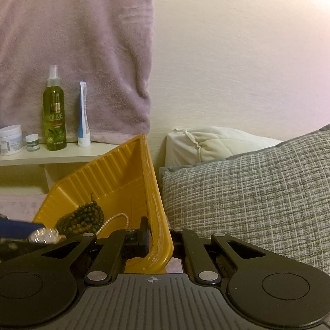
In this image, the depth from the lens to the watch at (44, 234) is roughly 13.4 cm.
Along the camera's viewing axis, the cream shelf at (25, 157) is 31.1 cm out.
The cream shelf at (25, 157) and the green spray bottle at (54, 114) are 10.7 cm apart.
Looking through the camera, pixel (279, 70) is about 47.5 cm away.
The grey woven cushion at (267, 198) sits 23.1 cm from the camera.
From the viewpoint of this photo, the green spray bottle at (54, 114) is 32.4 cm away.
